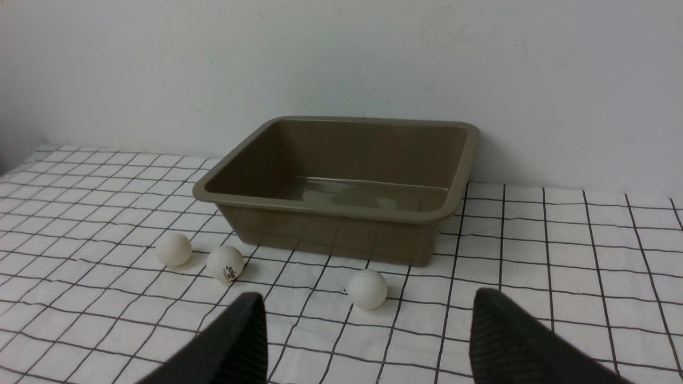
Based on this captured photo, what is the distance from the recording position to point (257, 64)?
0.688 meters

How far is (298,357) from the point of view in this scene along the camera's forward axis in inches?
17.55

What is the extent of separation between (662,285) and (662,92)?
212 mm

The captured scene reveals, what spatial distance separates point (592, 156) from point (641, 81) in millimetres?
103

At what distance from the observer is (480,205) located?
0.624m

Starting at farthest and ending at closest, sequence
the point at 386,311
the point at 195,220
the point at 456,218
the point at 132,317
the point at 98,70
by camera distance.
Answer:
the point at 98,70 > the point at 195,220 > the point at 456,218 > the point at 132,317 > the point at 386,311

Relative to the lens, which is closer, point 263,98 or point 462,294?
point 462,294

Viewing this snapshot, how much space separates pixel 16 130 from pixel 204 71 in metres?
0.512

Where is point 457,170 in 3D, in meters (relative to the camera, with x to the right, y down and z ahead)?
(0.115, -0.032, 0.524)

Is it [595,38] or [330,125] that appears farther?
[330,125]

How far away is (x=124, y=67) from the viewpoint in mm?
775

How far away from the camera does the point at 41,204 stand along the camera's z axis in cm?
78.6

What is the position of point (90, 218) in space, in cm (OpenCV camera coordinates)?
(-38.7, 2.6, 72.0)

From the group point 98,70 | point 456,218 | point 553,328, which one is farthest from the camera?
point 98,70

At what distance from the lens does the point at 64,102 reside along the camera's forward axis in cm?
87.3

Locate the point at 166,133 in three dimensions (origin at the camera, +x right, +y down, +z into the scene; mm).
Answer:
(-316, -115, 828)

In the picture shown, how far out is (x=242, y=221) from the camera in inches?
22.24

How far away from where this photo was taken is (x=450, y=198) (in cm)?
48.2

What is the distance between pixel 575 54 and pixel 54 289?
2.168 feet

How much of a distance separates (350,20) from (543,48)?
23.2 centimetres

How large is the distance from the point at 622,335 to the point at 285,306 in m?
0.318

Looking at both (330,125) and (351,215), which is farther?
(330,125)

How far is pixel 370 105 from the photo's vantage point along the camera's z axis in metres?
0.664
